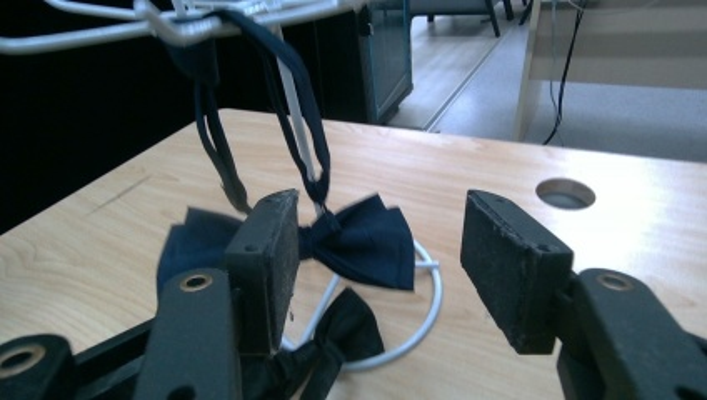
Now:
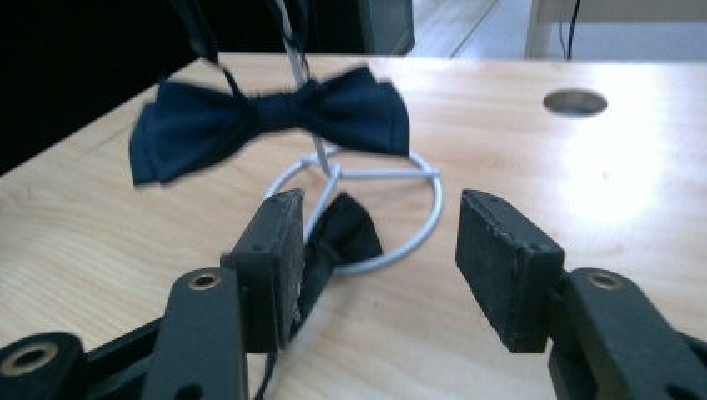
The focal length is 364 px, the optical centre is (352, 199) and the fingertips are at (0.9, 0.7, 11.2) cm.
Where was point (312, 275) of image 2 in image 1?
[320, 379]
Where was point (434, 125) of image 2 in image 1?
[433, 209]
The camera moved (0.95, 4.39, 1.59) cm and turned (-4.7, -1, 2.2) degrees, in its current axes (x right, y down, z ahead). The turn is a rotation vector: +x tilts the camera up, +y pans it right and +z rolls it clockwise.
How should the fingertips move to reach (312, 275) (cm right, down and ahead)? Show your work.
Match in image 1: (320, 379)
Lens distortion: small
Without the rotation = (320, 379) rotated by (4.7, 1, -2.2) degrees = (334, 344)
Shift in y = 344 - 275 = 69 px
Pixels from centre = 344 - 199 = 145 px
Depth = (focal length × move down - pixels from centre × move ahead) / shift = (364 × 4.39 - 145 × 1.59) / 69 = (1597.96 - 230.55) / 69 = 1367.41 / 69 = 19.8 cm
Right of the camera = (x - centre x) × depth / focal length = (312 - 352) × 19.8 / 364 = -2.2 cm
Down from the camera = (y - centre y) × depth / focal length = (275 - 199) × 19.8 / 364 = 4.1 cm
Offset = (right, down, depth) - fingertips = (-2.2, 4.1, 19.8) - (0.9, 0.7, 11.2) = (-3.1, 3.4, 8.6) cm
Would the fingertips close on that exact spot? no
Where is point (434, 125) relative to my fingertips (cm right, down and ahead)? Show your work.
Match in image 1: (433, 209)
Lens distortion: small
Without the rotation = (433, 209) rotated by (4.7, 1, -2.2) degrees = (440, 176)
Shift in y = 176 - 125 = 51 px
Pixels from centre = 176 - 199 = -23 px
Depth = (focal length × move down - pixels from centre × move ahead) / shift = (364 × 4.39 - (-23) × 1.59) / 51 = (1597.96 - (-36.57)) / 51 = 1634.53 / 51 = 32.0 cm
Right of the camera = (x - centre x) × depth / focal length = (434 - 352) × 32.0 / 364 = 7.2 cm
Down from the camera = (y - centre y) × depth / focal length = (125 - 199) × 32.0 / 364 = -6.5 cm
Offset = (right, down, depth) - fingertips = (7.2, -6.5, 32.0) - (0.9, 0.7, 11.2) = (6.3, -7.2, 20.8) cm
Would the fingertips close on that exact spot? no
